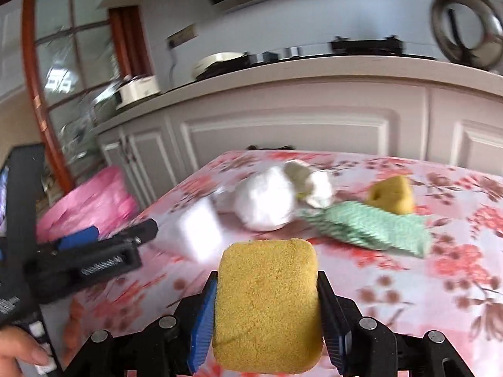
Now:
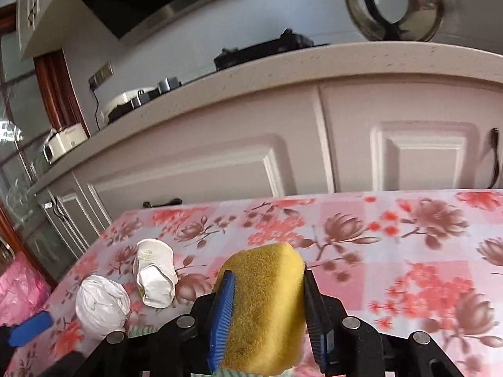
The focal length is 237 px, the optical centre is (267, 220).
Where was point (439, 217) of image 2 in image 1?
[494, 187]
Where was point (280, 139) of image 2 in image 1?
[395, 115]
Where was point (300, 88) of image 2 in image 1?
[417, 83]
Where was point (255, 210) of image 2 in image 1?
[373, 161]
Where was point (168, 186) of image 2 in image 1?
[284, 132]
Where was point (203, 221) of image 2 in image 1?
[329, 161]
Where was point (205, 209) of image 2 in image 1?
[327, 155]
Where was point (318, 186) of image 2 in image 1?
[414, 153]
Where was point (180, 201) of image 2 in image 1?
[294, 147]
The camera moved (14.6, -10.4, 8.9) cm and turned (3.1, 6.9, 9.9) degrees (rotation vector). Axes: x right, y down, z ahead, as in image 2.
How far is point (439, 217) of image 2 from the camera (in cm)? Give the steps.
Match in image 1: (494, 187)
Lens distortion: too large to triangulate
Estimated depth: about 23.1 cm
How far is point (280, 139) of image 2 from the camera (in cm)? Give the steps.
Match in image 1: (395, 115)
Lens distortion: too large to triangulate
Estimated depth: about 32.6 cm
